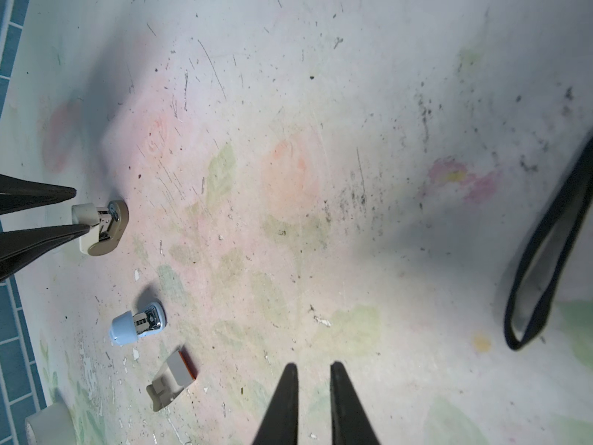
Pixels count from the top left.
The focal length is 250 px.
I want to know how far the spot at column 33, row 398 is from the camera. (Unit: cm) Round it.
That's 60 centimeters.
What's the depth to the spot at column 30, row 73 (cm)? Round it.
Its depth is about 41 centimeters.
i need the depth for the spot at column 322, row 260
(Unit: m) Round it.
It's 0.15 meters away.
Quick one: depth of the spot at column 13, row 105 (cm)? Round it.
47 centimeters.
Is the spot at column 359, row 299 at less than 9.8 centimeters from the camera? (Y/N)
N
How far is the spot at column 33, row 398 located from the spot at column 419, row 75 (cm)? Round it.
approx 94 centimeters
